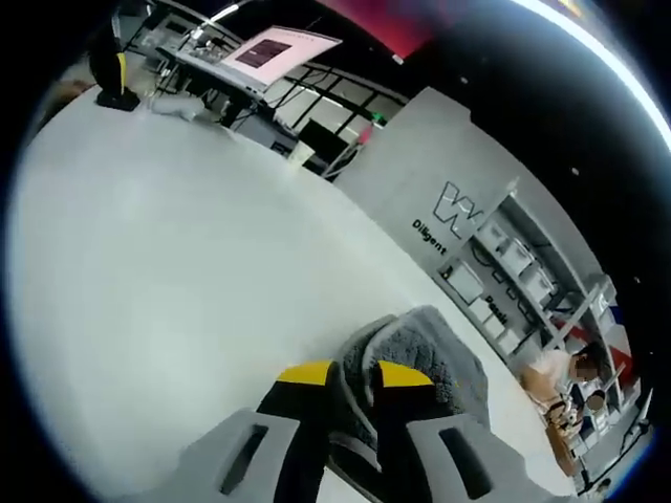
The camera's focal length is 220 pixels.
<question>closer one? the surface at column 268, row 371 / the surface at column 452, row 115</question>
<answer>The surface at column 268, row 371.</answer>
<question>What is the Euclidean distance between the surface at column 286, row 384 and the surface at column 268, row 371, in centimetres?</question>
<answer>4.4 centimetres.</answer>
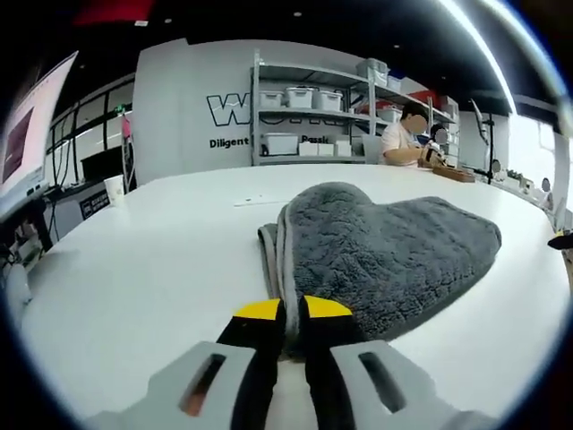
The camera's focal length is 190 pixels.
<question>closer one? the surface at column 165, row 154 / the surface at column 416, row 185</question>
<answer>The surface at column 416, row 185.</answer>
<question>What is the Euclidean distance between the surface at column 416, row 185 and the surface at column 165, row 154, in centimetres?</question>
<answer>268.9 centimetres.</answer>
